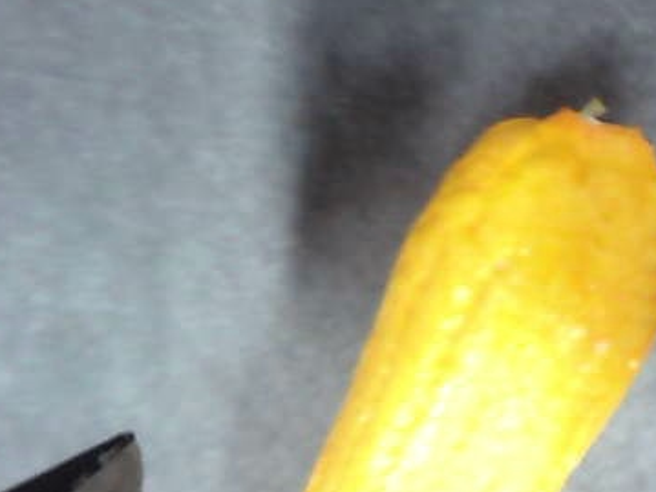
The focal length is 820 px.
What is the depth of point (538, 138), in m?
0.12
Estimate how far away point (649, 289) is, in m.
0.12
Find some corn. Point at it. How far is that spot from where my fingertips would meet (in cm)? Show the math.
Where the fingertips would meet: pixel (428, 456), depth ~ 13.4 cm
Corn: pixel (477, 421), depth ~ 12.5 cm
Ahead = object depth - fingertip depth = 12.5 - 13.4 = -0.9 cm
Right of the fingertips ~ 0.8 cm
Down from the fingertips ~ -0.7 cm
Total distance = sqrt(ahead**2 + right**2 + down**2) = sqrt((-0.9)**2 + 0.8**2 + (-0.7)**2) = 1.4 cm
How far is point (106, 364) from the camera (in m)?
0.18
